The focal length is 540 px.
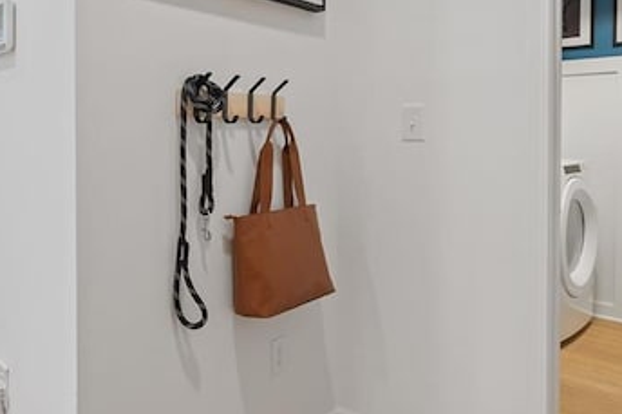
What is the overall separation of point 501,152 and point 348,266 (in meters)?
0.70

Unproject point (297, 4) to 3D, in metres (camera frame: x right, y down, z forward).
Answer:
(-0.05, -0.68, 1.76)

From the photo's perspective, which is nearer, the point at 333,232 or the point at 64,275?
the point at 64,275

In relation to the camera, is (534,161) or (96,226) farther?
(534,161)

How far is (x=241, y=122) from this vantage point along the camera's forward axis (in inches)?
64.1

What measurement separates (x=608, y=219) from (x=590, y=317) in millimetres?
584

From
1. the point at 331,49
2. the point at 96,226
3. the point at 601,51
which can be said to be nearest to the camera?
the point at 96,226

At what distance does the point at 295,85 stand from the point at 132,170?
72 cm

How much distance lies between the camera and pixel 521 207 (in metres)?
1.72

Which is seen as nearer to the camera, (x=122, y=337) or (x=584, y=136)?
(x=122, y=337)

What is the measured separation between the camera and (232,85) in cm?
156

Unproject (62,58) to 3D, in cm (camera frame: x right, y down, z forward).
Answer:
(-60, -36, 120)

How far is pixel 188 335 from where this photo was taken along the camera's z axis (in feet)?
5.11

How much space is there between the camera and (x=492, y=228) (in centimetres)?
179

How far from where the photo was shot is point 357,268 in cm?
209

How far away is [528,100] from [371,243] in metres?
0.72

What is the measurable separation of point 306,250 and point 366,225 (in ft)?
1.25

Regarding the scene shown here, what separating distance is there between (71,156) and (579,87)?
3.26m

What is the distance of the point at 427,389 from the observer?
1.99m

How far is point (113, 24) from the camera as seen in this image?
4.03 ft

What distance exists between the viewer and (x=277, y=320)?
186 centimetres

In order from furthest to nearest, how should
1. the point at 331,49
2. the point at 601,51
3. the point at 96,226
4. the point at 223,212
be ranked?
the point at 601,51, the point at 331,49, the point at 223,212, the point at 96,226

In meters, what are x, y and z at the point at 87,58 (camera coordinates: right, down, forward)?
(-0.53, -0.35, 1.18)
